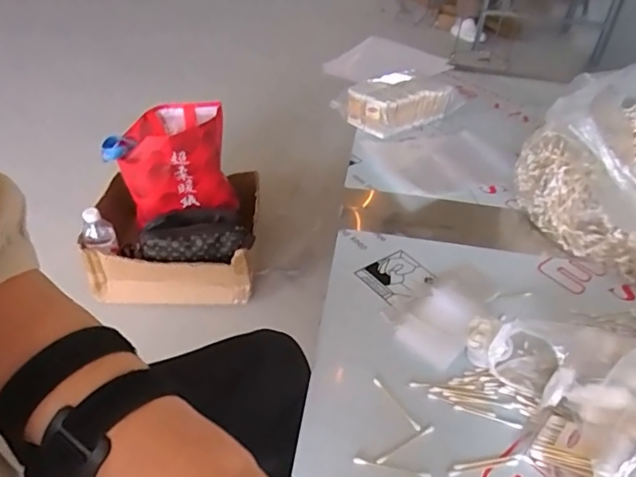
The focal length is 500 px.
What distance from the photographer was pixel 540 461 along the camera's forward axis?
1.542ft

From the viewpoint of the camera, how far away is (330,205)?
4.711 feet

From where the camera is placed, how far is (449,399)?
0.526m

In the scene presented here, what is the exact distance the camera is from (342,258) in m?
0.709

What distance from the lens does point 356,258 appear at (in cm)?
70.5

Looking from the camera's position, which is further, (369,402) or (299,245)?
(299,245)

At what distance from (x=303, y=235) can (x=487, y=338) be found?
3.083 feet

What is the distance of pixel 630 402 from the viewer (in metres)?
0.450

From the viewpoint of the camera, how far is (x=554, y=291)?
2.186 ft

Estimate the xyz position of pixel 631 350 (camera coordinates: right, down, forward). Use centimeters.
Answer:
(30.3, 10.8, 47.2)

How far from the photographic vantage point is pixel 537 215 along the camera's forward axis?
2.534 feet

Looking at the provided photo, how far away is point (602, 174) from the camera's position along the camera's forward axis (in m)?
0.697

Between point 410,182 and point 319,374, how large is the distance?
432 mm

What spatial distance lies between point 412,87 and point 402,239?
0.416 m

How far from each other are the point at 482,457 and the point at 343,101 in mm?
744

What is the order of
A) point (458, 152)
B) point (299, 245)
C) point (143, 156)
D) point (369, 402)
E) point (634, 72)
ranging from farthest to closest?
point (299, 245) > point (143, 156) > point (458, 152) > point (634, 72) > point (369, 402)

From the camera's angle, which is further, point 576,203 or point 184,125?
point 184,125

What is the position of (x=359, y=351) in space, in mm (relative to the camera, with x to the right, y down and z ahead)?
(47, 128, 566)

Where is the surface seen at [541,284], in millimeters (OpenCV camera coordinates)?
(307, 63, 677)

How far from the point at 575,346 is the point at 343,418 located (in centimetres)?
24.3

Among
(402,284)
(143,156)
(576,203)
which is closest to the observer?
(402,284)

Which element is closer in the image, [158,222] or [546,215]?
[546,215]

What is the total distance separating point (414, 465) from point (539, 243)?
447mm
